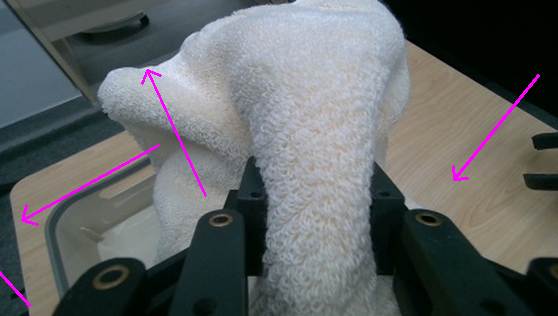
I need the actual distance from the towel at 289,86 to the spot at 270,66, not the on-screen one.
1.1 cm
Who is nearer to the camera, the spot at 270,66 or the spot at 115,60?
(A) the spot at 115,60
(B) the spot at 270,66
(B)
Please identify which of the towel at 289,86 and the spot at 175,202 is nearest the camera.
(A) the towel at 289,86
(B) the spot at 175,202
(A)
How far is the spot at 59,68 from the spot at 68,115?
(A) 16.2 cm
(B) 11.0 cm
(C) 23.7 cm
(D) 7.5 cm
(C)
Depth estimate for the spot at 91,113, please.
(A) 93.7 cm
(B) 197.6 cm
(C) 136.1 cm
(C)
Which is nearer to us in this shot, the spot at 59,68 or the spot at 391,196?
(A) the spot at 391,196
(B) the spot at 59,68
(A)
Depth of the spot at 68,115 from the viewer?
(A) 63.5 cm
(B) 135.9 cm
(B)
